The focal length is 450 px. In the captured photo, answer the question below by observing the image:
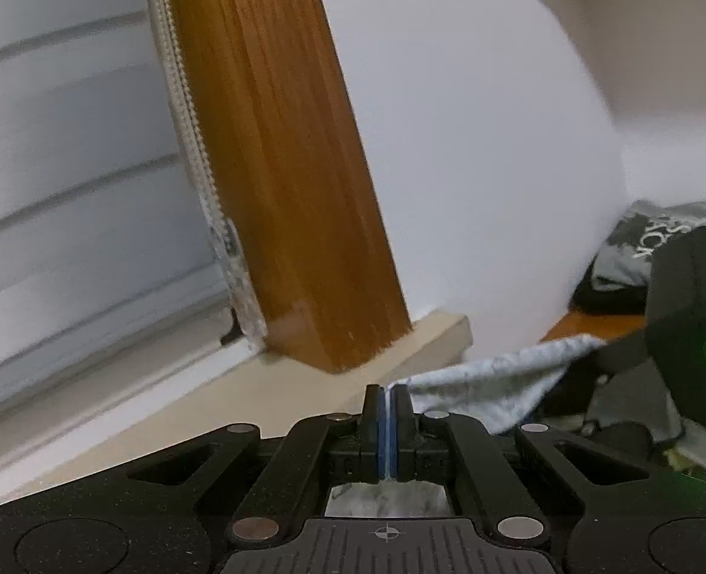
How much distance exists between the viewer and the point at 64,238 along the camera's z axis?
0.265 metres

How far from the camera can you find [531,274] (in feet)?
1.579

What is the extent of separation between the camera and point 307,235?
295 mm

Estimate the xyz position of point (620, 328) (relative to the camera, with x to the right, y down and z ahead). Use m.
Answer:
(0.312, 0.049, 0.463)

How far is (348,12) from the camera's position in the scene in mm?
315

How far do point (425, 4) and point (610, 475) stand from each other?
424 mm

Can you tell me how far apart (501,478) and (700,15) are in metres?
0.786

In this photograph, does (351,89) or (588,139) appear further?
(588,139)

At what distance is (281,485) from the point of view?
7.1cm

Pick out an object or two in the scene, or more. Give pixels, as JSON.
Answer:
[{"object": "garment", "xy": [492, 380]}]

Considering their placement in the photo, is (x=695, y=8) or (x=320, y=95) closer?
(x=320, y=95)

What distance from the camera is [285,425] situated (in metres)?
0.273

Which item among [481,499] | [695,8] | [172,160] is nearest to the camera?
[481,499]

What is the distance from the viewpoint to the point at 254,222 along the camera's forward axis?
0.308 meters

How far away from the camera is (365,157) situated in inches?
12.38

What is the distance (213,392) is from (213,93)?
225mm

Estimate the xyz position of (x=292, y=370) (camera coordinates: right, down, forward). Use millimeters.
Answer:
(-47, 64, 344)

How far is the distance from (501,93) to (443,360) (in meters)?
0.295
